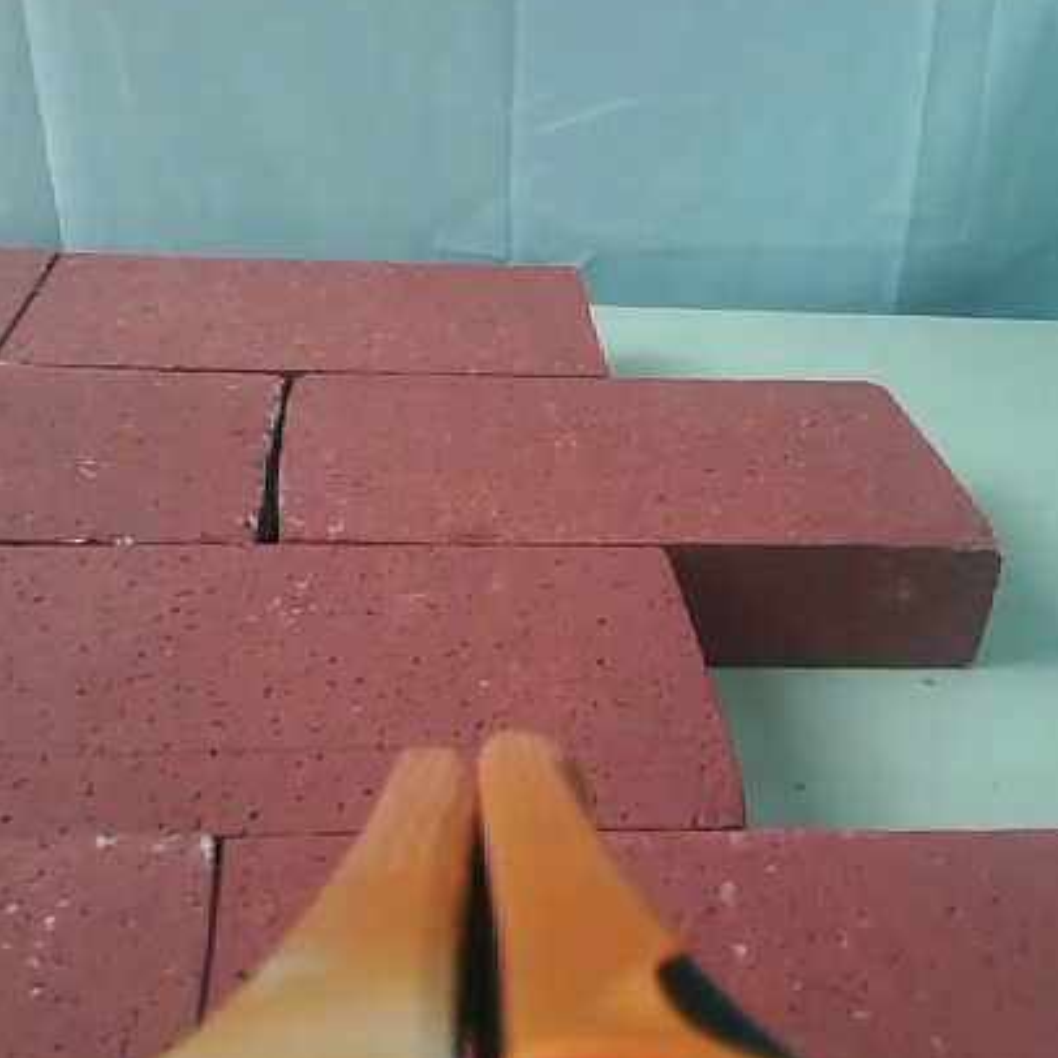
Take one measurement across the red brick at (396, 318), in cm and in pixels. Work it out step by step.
Physical span ≈ 23.1 cm
Opposite edges: (33, 309), (593, 323)
Apparent span = √((593 − 33)² + (323 − 309)²) = 560 px
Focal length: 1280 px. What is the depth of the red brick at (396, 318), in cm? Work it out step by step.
Distance from the camera = focal length × physical span ÷ apparent span = 1280 × 23.1 ÷ 560 = 52.8 cm
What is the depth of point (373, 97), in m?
0.673
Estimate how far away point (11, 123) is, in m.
0.677
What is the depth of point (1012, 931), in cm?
28.0
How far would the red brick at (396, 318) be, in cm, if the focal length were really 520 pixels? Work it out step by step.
Distance from the camera = focal length × physical span ÷ apparent span = 520 × 23.1 ÷ 560 = 21.4 cm
